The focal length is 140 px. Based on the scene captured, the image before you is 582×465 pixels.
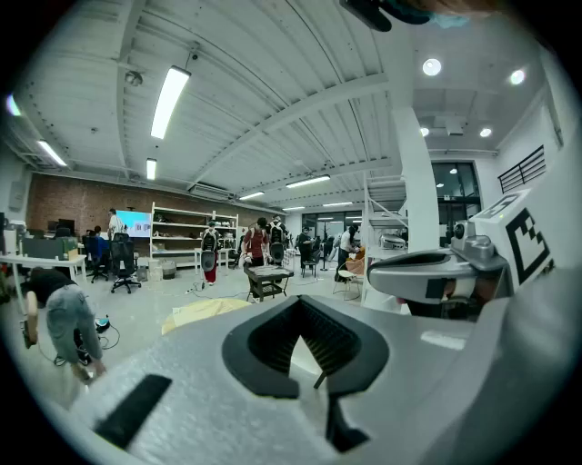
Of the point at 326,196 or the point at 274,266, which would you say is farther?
the point at 326,196

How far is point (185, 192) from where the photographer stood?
400.0cm

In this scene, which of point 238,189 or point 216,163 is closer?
point 216,163

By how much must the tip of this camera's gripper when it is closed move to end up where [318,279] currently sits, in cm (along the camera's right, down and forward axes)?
(60.8, 139.9, 367.3)

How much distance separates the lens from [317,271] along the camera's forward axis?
4.685m

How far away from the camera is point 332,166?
3.090 meters

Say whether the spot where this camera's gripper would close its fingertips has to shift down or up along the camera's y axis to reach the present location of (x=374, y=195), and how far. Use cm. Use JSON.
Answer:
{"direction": "up", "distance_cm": 55.4}

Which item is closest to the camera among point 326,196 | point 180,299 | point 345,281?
point 180,299

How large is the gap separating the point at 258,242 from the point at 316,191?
3.235 meters

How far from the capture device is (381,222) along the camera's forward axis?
163.8 cm

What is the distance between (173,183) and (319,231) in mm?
5650

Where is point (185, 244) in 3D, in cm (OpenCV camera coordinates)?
(-376.4, 53.8, 385.6)

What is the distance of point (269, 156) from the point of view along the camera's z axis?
2773mm

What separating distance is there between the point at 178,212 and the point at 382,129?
214.43 inches

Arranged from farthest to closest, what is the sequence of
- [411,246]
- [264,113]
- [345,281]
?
1. [345,281]
2. [264,113]
3. [411,246]

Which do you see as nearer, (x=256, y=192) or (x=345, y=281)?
(x=345, y=281)

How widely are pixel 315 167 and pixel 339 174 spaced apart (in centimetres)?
63.6

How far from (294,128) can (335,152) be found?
102.5 cm

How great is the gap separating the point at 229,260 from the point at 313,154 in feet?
14.919

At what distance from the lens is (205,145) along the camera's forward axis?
2.153 m

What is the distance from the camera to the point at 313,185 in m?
4.403

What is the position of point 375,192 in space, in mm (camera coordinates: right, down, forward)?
(1110, -513, 1782)

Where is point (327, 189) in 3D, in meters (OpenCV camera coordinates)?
(1.092, -1.415, 4.752)

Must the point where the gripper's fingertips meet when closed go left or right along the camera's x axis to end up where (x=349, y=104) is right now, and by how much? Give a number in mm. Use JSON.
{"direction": "right", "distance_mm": 673}

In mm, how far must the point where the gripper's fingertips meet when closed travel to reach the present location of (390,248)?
2400

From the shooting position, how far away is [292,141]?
224.2cm

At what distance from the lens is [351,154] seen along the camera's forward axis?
8.352 feet
